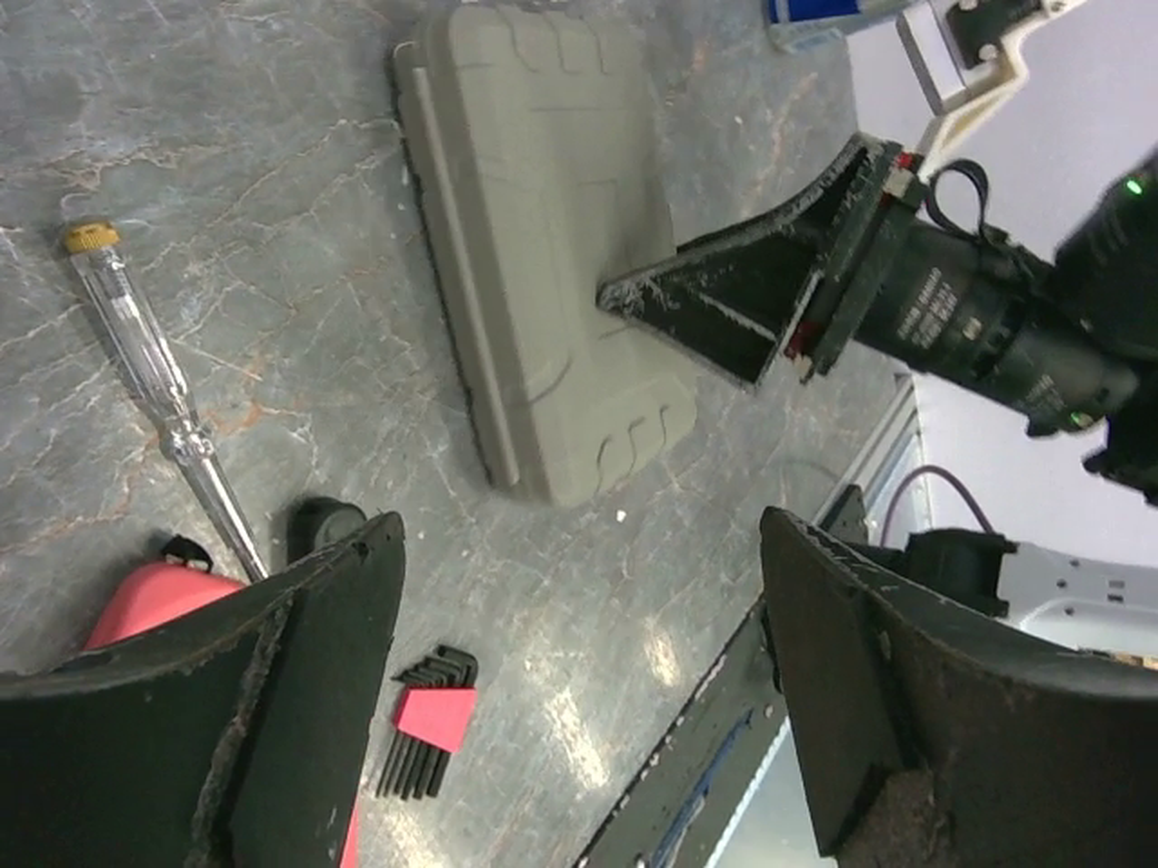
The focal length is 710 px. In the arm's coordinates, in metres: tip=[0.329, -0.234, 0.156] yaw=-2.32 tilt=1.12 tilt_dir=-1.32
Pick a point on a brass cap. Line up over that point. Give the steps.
Brass cap: pixel (85, 235)
Going straight down, the gripper lands at: (269, 490)
Error right in the image ≈ -0.057 m
Error up in the image ≈ 0.075 m
Image right, in the arm's axes = (cos(yaw), sin(yaw)) = (cos(-2.32), sin(-2.32)) = (-0.681, -0.732)
Image up, in the arm's axes = (-sin(yaw), cos(yaw)) = (0.732, -0.681)
Move = error right × image right + error up × image up = -0.057 × (-0.681, -0.732) + 0.075 × (0.732, -0.681) = (0.094, -0.009) m
Target = tip + move = (0.329, -0.234) + (0.094, -0.009) = (0.423, -0.243) m
Length of the move = √(0.094² + (-0.009)²) = 0.094 m
Lined up to begin with (within 0.02 m)? 0.094 ≥ 0.02, so no
